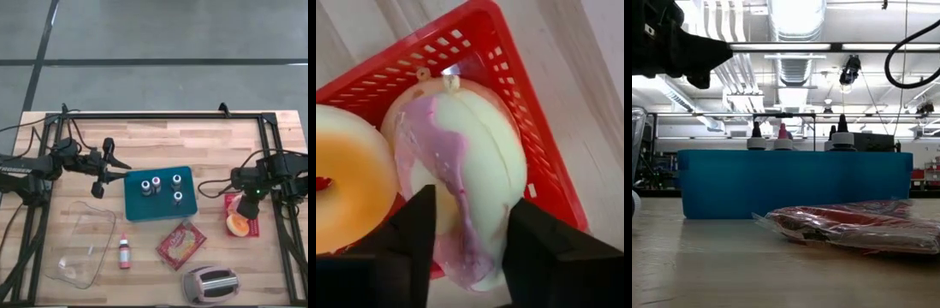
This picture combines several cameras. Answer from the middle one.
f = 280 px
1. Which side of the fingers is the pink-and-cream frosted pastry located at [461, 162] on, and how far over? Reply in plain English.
0.005m to the left, approximately.
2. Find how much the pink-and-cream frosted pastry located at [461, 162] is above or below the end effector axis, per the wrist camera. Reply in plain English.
0.023m up relative to the gripper axis.
